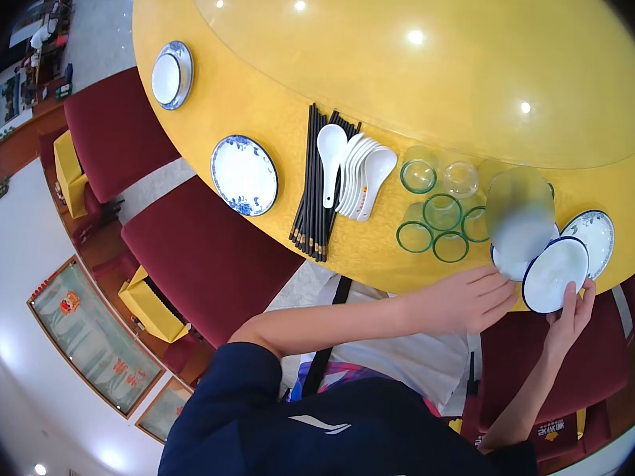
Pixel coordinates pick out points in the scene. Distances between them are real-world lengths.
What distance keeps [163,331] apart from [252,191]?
243.7 cm

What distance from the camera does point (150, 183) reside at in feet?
6.167

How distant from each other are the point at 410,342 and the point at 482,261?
0.240 metres

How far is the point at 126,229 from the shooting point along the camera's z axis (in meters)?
0.445

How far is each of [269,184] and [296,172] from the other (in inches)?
2.51

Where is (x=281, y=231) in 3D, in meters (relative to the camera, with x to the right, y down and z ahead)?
(-0.073, -0.013, 0.491)

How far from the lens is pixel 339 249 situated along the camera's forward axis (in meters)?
0.457

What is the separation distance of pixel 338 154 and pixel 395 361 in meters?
0.415

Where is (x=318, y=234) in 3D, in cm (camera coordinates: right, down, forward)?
(0.2, -0.7, 44.1)

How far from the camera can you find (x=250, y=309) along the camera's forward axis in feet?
1.988

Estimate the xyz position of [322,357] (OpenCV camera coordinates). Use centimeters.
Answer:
(0.9, 25.0, 46.9)

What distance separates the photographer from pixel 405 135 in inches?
11.67

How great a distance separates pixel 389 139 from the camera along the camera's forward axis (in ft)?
1.019

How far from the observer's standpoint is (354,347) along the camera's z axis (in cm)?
47.5

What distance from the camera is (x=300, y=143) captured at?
0.371 meters

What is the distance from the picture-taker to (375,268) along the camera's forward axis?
0.445 m
